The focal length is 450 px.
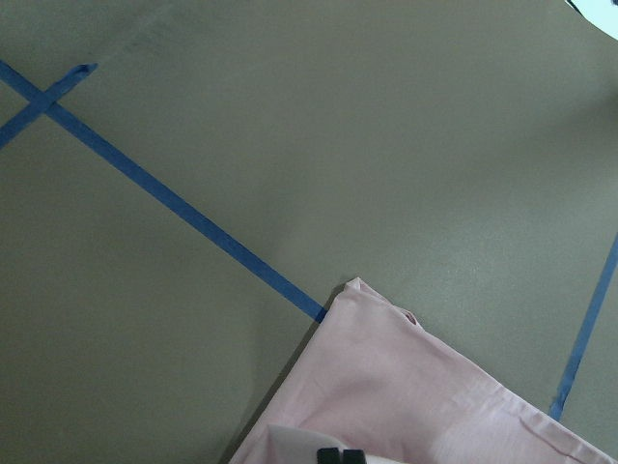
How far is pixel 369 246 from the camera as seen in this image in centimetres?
31.5

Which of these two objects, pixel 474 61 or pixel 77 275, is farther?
pixel 474 61

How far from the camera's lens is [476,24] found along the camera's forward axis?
401 millimetres

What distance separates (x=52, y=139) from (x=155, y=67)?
8.4 cm

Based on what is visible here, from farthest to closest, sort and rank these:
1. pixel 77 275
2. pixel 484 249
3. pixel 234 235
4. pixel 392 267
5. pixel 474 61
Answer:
pixel 474 61, pixel 484 249, pixel 392 267, pixel 234 235, pixel 77 275

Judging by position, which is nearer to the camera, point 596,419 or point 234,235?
point 234,235

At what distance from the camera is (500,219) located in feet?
1.15

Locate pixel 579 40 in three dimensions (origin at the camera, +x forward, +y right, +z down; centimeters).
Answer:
(43.3, 26.2, -18.8)

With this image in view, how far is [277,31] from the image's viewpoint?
0.34 m

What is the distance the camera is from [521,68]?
1.318 feet

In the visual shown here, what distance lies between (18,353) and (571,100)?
1.534 ft

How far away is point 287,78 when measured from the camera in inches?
13.15

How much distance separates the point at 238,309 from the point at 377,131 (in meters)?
0.17

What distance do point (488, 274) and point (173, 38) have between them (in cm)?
28.5

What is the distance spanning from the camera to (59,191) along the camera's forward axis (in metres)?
0.27

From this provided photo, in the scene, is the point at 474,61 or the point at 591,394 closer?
the point at 591,394

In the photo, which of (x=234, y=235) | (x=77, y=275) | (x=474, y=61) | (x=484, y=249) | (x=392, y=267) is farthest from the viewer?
(x=474, y=61)

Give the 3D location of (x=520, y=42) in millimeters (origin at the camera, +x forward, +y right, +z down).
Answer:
(410, 194, -176)

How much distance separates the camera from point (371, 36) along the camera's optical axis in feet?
1.20

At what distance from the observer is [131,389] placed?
0.25 meters

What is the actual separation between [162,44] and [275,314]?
0.20 m

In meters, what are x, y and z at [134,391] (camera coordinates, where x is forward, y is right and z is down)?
(0.252, -0.098, 0.088)

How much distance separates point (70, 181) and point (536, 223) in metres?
0.34
